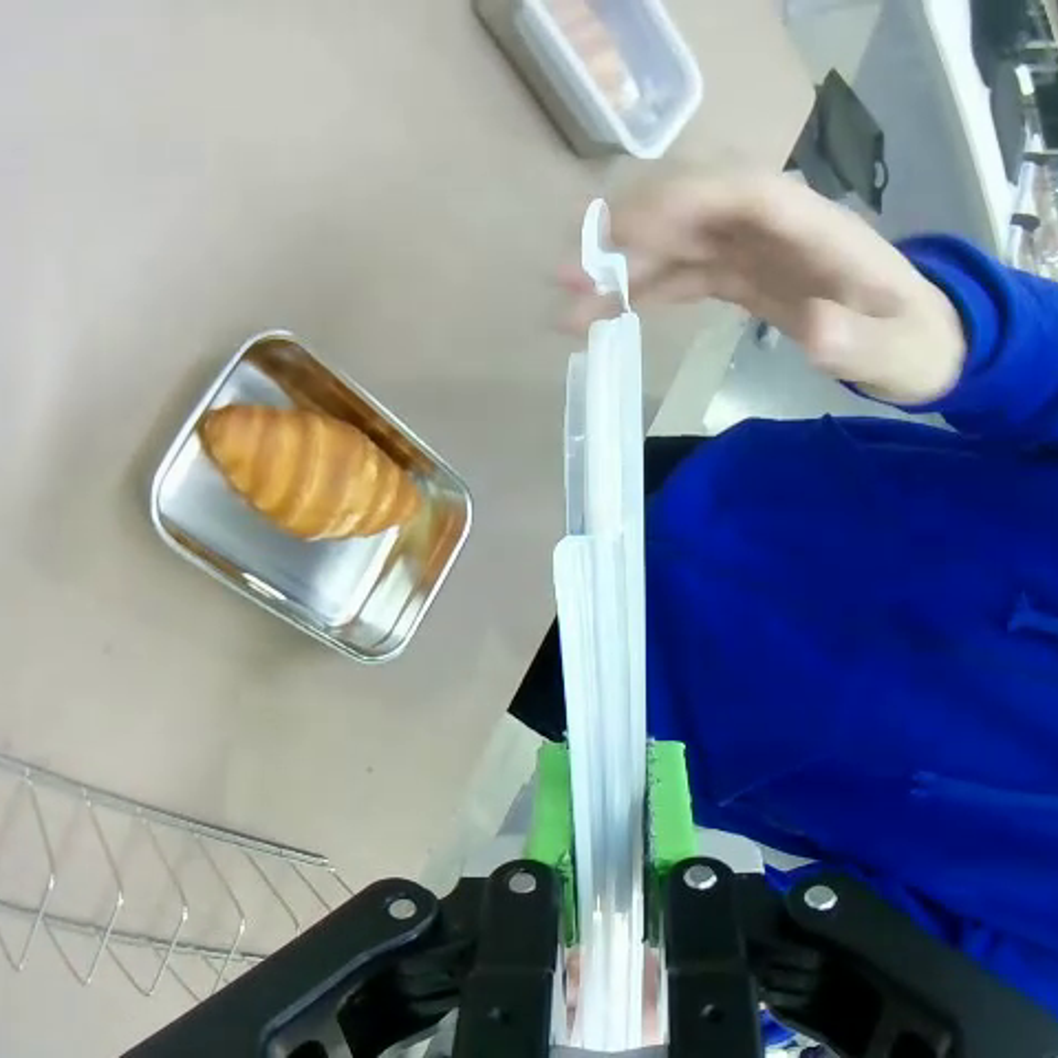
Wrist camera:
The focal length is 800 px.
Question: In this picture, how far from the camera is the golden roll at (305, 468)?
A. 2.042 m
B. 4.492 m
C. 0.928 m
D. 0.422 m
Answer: D

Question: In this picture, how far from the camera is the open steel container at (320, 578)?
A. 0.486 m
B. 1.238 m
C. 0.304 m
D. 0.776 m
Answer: A

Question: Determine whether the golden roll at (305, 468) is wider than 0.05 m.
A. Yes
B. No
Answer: A

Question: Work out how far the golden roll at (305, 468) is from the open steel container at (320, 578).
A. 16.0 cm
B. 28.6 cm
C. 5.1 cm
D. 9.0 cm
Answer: D

